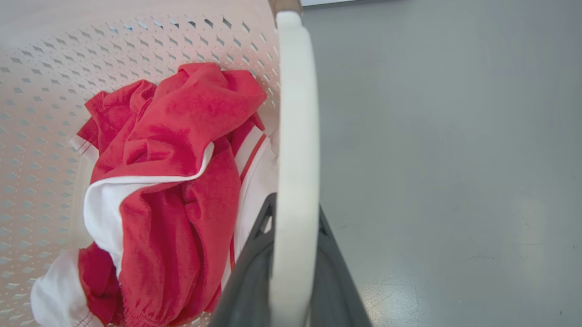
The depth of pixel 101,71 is 21.8 centimeters.
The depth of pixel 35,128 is 21.0 centimeters.
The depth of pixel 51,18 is 16.9 centimeters.
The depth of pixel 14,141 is 19.9 centimeters.
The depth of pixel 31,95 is 20.0 centimeters.
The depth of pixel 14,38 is 17.4 centimeters.
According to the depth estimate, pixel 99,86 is 23.0 centimeters from the camera.
